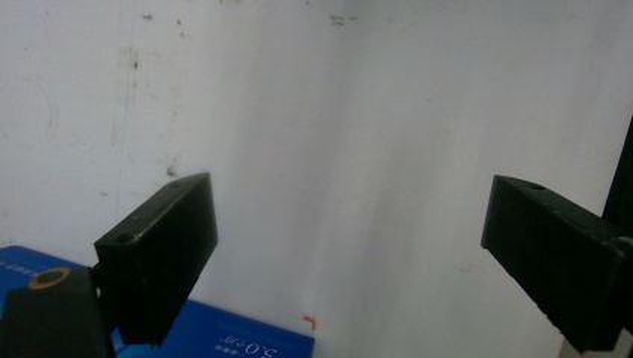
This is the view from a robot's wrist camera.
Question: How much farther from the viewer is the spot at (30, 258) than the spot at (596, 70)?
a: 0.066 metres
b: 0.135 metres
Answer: a

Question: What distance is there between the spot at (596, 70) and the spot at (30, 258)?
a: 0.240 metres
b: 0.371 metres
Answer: b

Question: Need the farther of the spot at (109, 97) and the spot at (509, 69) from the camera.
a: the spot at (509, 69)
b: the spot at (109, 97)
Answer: b

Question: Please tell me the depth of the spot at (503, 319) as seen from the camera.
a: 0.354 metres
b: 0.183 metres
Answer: b

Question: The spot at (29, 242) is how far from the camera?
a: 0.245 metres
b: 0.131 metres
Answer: a

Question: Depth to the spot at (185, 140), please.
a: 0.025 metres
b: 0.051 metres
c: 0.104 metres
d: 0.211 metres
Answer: d

